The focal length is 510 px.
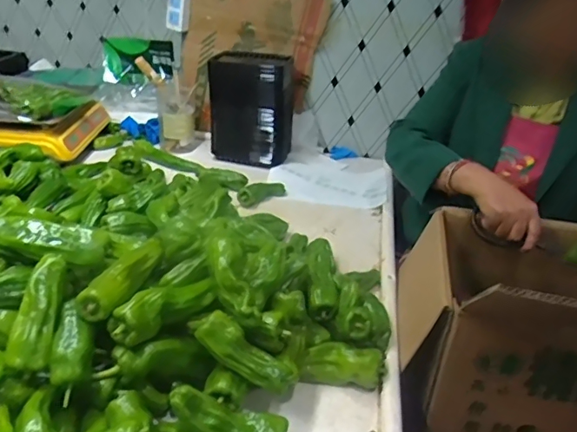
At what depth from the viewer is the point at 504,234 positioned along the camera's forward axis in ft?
2.597

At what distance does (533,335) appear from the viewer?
2.032 ft

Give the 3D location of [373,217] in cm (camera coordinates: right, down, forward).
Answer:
(18.3, 0.3, 109.4)

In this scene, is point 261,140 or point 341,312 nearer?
point 341,312

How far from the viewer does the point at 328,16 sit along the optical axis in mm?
1314

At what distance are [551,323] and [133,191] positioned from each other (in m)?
0.700

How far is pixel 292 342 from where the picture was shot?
65.7cm

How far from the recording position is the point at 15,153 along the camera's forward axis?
3.247 ft

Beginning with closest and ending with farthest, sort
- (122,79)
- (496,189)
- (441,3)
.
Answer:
1. (496,189)
2. (441,3)
3. (122,79)

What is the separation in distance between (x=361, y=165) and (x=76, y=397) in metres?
0.943

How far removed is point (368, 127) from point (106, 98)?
2.517 feet

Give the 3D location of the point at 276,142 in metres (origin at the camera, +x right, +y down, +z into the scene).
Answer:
(-0.029, -0.183, 1.260)

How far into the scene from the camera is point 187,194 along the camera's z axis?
3.325ft

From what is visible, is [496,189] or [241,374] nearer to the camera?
[241,374]

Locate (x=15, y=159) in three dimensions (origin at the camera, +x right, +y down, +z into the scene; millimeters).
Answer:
(-535, -111, 992)

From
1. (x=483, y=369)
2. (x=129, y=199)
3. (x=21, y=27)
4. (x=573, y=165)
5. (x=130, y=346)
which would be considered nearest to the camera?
(x=130, y=346)

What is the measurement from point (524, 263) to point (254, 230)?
0.447 meters

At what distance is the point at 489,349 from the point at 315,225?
47.9cm

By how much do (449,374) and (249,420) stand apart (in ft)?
0.923

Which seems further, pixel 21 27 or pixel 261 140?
pixel 21 27

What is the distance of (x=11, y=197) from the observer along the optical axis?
0.929m

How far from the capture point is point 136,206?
92.3cm

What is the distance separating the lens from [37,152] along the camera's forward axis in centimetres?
100.8
